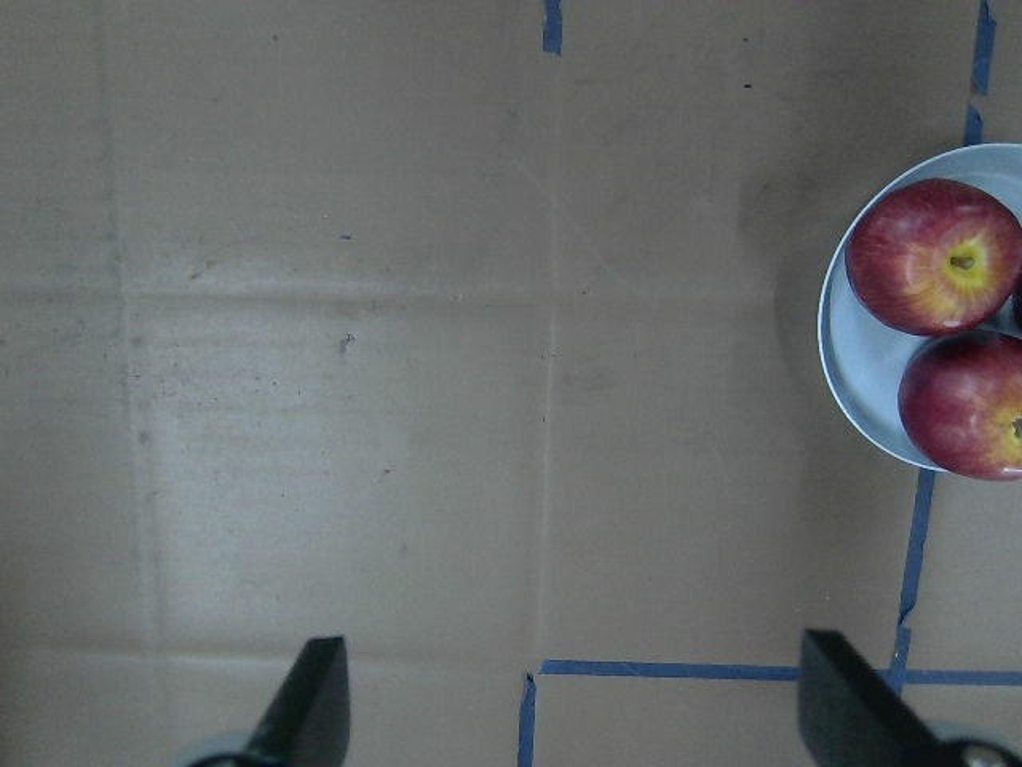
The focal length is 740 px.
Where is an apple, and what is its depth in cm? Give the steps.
Position in the image: (934, 251)
Opposite edges: (934, 179), (934, 334)
Size in the image = 334 - 179 = 155 px
Real size: about 7.7 cm
Distance from the camera = focal length * real size / size in the image = 740 * 7.7 / 155 = 36.8 cm
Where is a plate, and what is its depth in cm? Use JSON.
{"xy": [864, 355], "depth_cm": 42.8}
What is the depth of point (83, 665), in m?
0.483
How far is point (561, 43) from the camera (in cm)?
40.7
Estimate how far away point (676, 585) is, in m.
0.468
